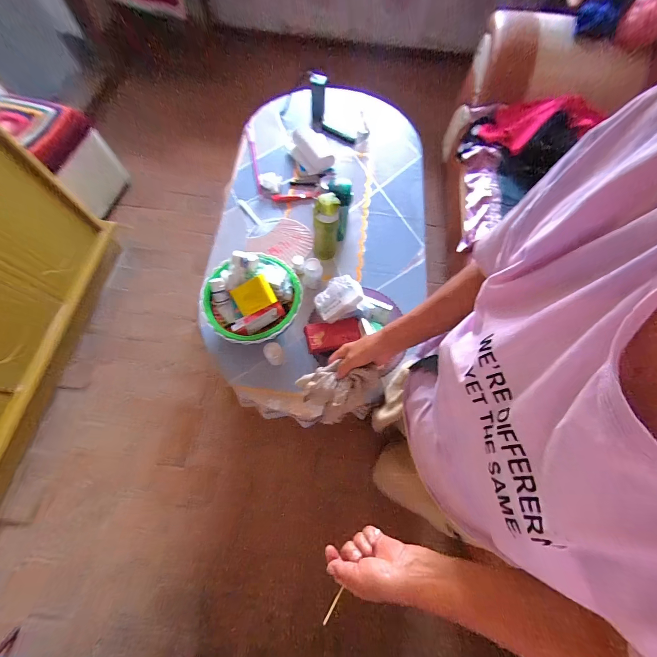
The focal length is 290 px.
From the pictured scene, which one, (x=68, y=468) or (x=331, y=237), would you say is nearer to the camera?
(x=331, y=237)

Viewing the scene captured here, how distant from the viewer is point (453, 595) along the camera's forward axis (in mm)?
315

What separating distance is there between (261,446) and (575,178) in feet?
3.997

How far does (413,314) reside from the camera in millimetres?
453

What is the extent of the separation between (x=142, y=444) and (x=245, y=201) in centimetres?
101.3

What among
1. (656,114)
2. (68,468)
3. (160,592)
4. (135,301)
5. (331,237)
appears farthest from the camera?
(135,301)

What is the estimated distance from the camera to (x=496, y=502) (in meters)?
0.218

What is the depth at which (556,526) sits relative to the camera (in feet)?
0.560

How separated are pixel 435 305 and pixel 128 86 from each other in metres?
2.145

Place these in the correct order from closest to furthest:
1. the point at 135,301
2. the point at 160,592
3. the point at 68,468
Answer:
the point at 160,592 < the point at 68,468 < the point at 135,301

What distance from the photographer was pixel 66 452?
1.146 metres

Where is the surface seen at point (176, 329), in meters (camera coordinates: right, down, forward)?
(-0.716, 0.004, 1.348)

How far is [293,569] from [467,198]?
154.4cm

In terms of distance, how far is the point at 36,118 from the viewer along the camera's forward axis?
4.073ft

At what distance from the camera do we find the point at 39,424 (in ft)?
3.858

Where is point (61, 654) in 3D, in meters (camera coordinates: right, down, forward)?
(-0.856, 1.043, 0.914)

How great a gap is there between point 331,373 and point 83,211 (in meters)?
1.325

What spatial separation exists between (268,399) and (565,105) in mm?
1629

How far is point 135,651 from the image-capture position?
93.1cm

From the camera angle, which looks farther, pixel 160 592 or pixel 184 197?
pixel 184 197

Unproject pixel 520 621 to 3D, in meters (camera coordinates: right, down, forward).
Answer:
(0.188, 0.286, 0.278)

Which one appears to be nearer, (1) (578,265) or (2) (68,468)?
(1) (578,265)

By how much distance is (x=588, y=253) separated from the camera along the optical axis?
0.581ft
